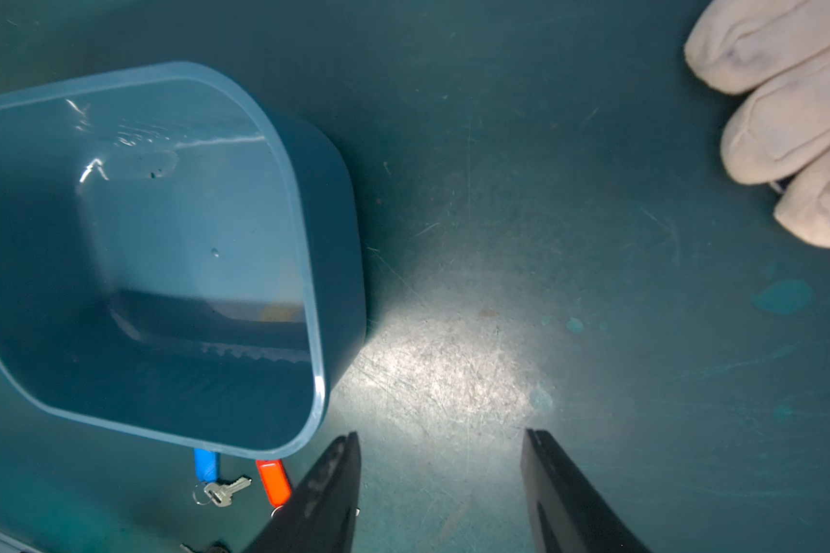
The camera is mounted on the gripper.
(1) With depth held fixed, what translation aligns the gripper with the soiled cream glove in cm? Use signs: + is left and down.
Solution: (-12.8, -10.4)
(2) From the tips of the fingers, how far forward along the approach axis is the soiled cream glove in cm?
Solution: 7.5
